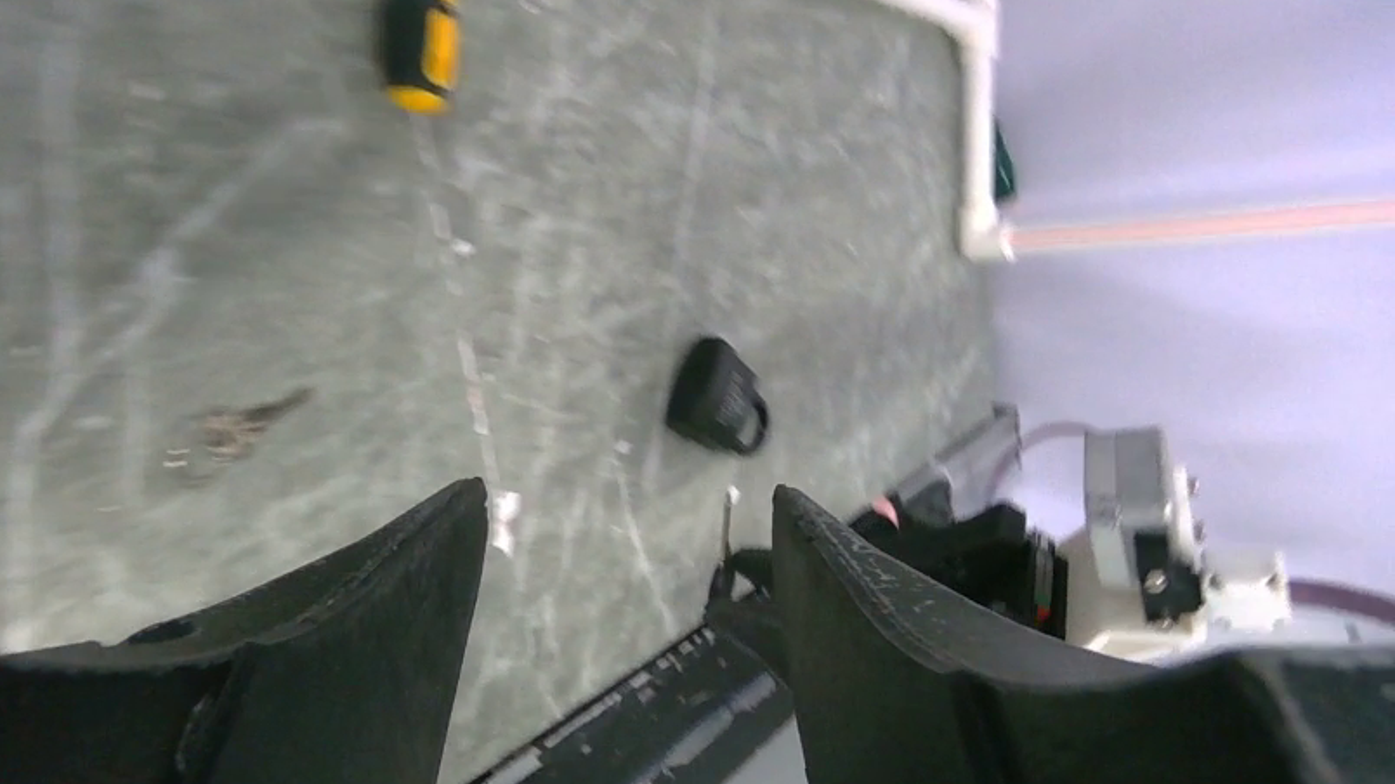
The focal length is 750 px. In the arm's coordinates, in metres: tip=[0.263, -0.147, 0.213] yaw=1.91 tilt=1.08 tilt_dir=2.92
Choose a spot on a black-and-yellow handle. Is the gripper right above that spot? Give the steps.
Black-and-yellow handle: pixel (422, 25)
Spot straight below the gripper: (278, 435)
Gap right in the image ≈ 0.042 m
Gap up in the image ≈ 0.161 m
Image right, in the arm's axes = (cos(yaw), sin(yaw)) = (cos(1.91), sin(1.91)) = (-0.333, 0.943)
Image up, in the arm's axes = (-sin(yaw), cos(yaw)) = (-0.943, -0.333)
Move = gap right · image right + gap up · image up = 0.042 · (-0.333, 0.943) + 0.161 · (-0.943, -0.333) = (-0.166, -0.014) m
New position = tip + move = (0.263, -0.147) + (-0.166, -0.014) = (0.097, -0.161) m
Distance to move = √((-0.166)² + (-0.014)²) = 0.167 m
Lined up (within 0.02 m)? 0.167 ≥ 0.02, so no
